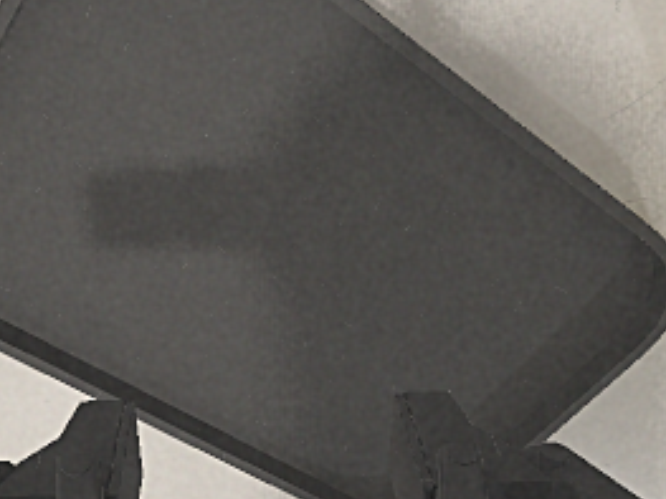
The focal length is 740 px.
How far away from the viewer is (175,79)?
22.0cm

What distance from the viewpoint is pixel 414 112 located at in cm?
23.7

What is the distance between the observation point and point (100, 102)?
21.9 cm

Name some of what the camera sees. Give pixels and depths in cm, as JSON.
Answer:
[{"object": "tray", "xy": [259, 206], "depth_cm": 24.3}]

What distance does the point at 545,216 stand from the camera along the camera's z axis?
26.1 centimetres

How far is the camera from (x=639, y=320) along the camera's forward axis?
28.4 centimetres
